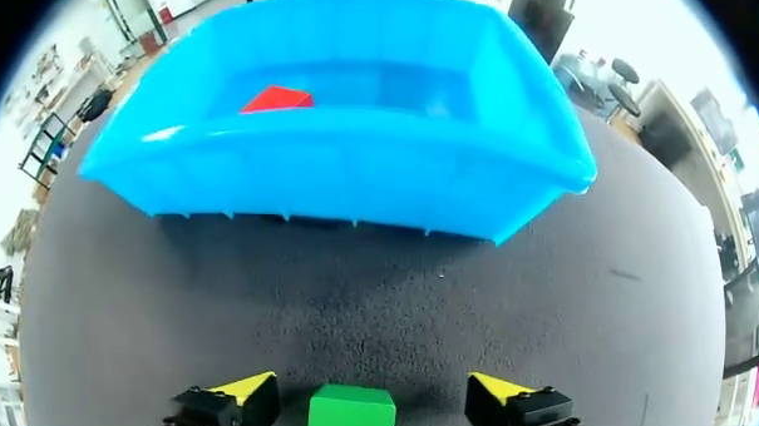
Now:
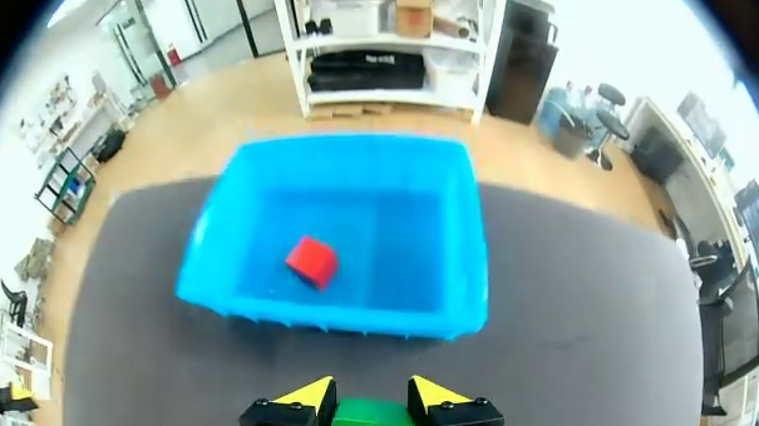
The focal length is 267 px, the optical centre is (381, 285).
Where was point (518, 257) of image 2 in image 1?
hidden
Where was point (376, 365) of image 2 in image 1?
[373, 282]
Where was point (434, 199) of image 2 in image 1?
[460, 77]
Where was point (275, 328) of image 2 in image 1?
[213, 227]
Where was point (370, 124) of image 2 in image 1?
hidden
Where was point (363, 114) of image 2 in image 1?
hidden
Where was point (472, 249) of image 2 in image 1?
[541, 91]
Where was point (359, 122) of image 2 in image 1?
hidden
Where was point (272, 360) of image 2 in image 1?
[204, 277]
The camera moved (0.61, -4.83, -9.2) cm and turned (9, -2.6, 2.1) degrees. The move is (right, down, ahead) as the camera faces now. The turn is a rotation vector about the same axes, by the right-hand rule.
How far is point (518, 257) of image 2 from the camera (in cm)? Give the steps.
In image 1: hidden, so can't triangulate
Depth by eye ≈ 24.6 cm
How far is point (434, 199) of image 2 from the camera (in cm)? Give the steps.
In image 1: (460, 77)
Lens distortion: too large to triangulate
Depth by eye ≈ 26.8 cm
